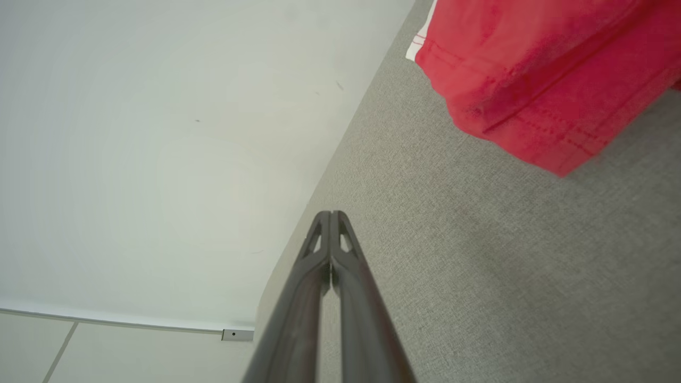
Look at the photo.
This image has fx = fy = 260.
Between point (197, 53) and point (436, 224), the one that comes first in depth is point (436, 224).
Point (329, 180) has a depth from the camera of 16.9 in.
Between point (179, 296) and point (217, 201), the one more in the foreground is point (217, 201).
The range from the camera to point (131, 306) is 34.8 in.
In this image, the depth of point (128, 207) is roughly 25.9 in.
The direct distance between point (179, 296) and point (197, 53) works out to 31.8 in.
